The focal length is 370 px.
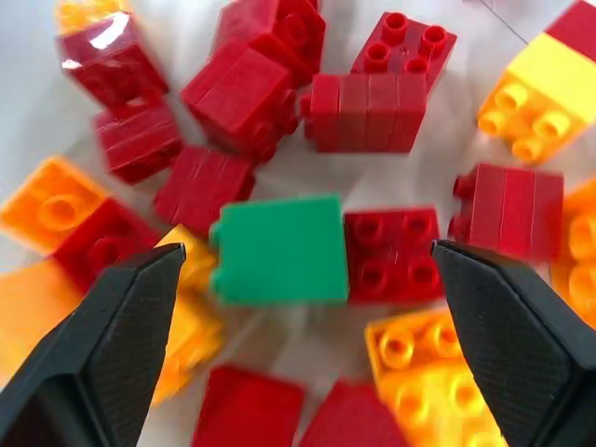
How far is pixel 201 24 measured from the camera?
174 mm

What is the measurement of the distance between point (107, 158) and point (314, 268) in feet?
0.294

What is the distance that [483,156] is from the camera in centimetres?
14.0

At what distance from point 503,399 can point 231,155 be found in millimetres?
107

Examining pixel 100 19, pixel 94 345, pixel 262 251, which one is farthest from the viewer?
pixel 100 19

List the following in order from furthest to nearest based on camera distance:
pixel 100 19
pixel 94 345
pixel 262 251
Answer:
pixel 100 19
pixel 262 251
pixel 94 345

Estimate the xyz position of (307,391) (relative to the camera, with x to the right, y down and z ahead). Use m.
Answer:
(0.005, 0.054, 0.118)

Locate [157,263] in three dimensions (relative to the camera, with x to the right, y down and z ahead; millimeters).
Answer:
(-31, 9, 83)

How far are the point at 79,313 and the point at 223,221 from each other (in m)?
0.052

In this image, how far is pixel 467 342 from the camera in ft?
0.279

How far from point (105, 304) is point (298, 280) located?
0.168 ft

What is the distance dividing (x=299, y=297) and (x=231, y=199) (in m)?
0.045

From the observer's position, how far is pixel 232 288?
105 millimetres

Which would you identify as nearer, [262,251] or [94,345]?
[94,345]

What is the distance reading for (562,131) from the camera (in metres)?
0.116

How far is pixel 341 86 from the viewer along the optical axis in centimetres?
12.5

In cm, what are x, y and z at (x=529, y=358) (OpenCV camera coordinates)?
(4.2, 2.4, 6.4)

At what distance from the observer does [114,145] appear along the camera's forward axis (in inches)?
5.45

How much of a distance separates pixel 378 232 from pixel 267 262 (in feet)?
0.121

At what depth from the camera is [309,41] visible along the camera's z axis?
14.9cm

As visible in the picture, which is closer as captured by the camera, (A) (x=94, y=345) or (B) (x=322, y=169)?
(A) (x=94, y=345)

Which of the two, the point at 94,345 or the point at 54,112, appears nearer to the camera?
the point at 94,345

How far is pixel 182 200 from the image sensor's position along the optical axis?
12.8cm
